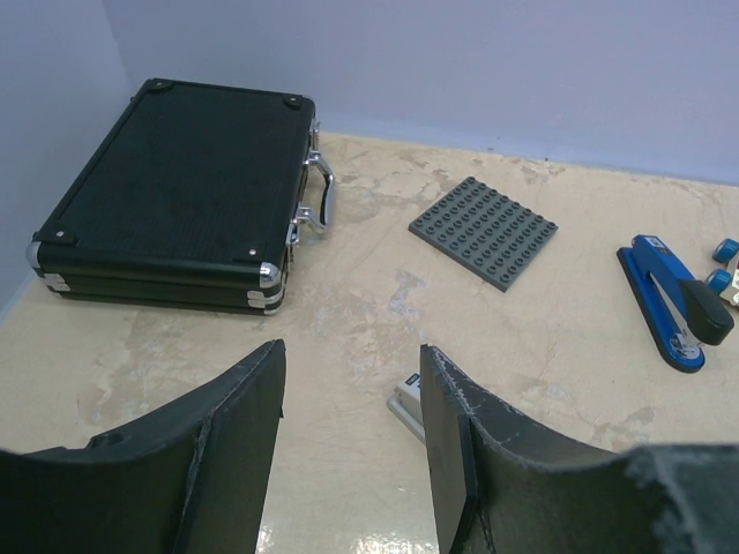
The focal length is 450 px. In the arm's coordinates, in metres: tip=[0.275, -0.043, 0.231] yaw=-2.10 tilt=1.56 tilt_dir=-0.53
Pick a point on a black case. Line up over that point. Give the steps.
Black case: at (183, 214)
Where the gripper would land: (335, 520)
Gap right in the image ~ -0.150 m
Gap up in the image ~ 0.230 m
Image right, in the arm's axes = (cos(yaw), sin(yaw)) = (cos(-2.10), sin(-2.10)) = (-0.505, -0.863)
Image up, in the arm's axes = (-sin(yaw), cos(yaw)) = (0.863, -0.505)
Move = gap right * image right + gap up * image up = -0.150 * (-0.505, -0.863) + 0.230 * (0.863, -0.505) = (0.274, 0.013) m
New position = tip + move = (0.275, -0.043) + (0.274, 0.013) = (0.549, -0.030) m
Distance to move = sqrt(0.274**2 + 0.013**2) = 0.274 m
Lined up to begin with (within 0.02 m)? 0.274 >= 0.02, so no
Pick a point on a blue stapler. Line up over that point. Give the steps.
Blue stapler: at (686, 316)
Where the gripper would land: (335, 520)
Gap right in the image ~ 0.316 m
Gap up in the image ~ 0.164 m
Image right, in the arm's axes = (cos(yaw), sin(yaw)) = (cos(-2.10), sin(-2.10)) = (-0.505, -0.863)
Image up, in the arm's axes = (-sin(yaw), cos(yaw)) = (0.863, -0.505)
Move = gap right * image right + gap up * image up = 0.316 * (-0.505, -0.863) + 0.164 * (0.863, -0.505) = (-0.018, -0.356) m
New position = tip + move = (0.275, -0.043) + (-0.018, -0.356) = (0.257, -0.399) m
Distance to move = sqrt((-0.018)**2 + (-0.356)**2) = 0.356 m
Lined up to begin with (within 0.02 m)? 0.356 >= 0.02, so no
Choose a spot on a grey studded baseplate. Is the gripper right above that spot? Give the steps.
Grey studded baseplate: at (483, 230)
Where the gripper would land: (335, 520)
Gap right in the image ~ 0.151 m
Gap up in the image ~ 0.296 m
Image right, in the arm's axes = (cos(yaw), sin(yaw)) = (cos(-2.10), sin(-2.10)) = (-0.505, -0.863)
Image up, in the arm's axes = (-sin(yaw), cos(yaw)) = (0.863, -0.505)
Move = gap right * image right + gap up * image up = 0.151 * (-0.505, -0.863) + 0.296 * (0.863, -0.505) = (0.179, -0.280) m
New position = tip + move = (0.275, -0.043) + (0.179, -0.280) = (0.454, -0.323) m
Distance to move = sqrt(0.179**2 + (-0.280)**2) = 0.332 m
Lined up (within 0.02 m)? 0.332 >= 0.02, so no
